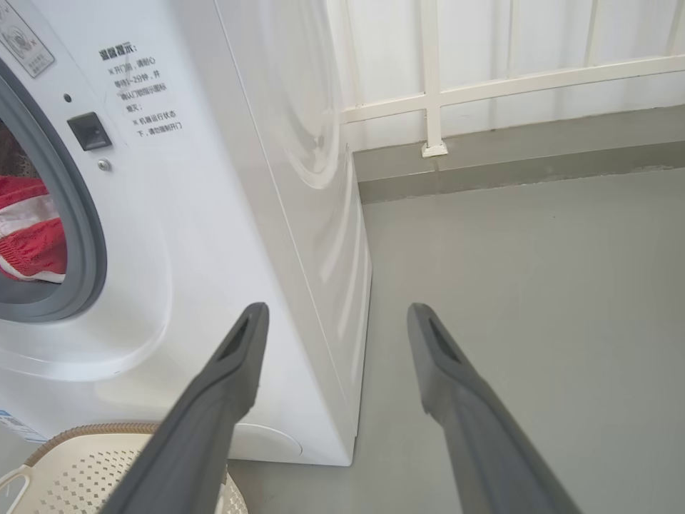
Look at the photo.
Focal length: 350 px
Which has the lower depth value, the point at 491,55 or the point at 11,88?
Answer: The point at 11,88
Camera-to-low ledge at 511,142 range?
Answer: Approx. 104.5 centimetres
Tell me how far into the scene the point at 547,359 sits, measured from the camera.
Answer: Approx. 52.2 centimetres
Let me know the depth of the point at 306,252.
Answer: Approx. 31.8 centimetres
